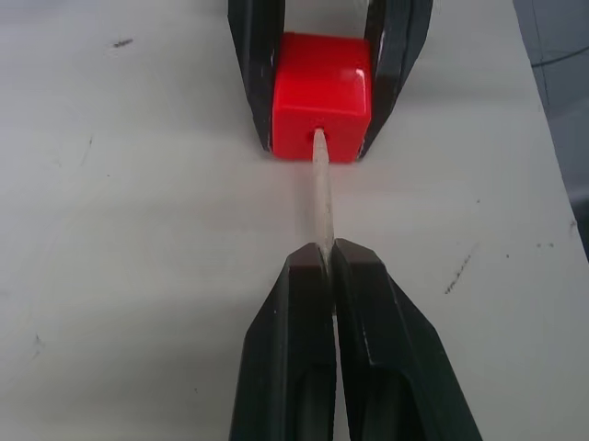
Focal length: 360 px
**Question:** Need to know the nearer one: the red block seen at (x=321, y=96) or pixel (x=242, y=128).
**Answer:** The red block seen at (x=321, y=96) is closer.

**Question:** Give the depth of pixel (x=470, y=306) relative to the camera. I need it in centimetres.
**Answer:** Pixel (x=470, y=306) sits about 11.3 cm away.

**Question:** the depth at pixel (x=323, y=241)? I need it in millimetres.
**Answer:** Depth: 103 mm.

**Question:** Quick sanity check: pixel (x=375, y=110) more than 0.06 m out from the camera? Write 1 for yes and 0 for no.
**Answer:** 1

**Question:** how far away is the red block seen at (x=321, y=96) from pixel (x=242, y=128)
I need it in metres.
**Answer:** I'd say 0.040 m.

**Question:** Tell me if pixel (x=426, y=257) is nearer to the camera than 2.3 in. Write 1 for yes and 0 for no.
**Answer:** 0

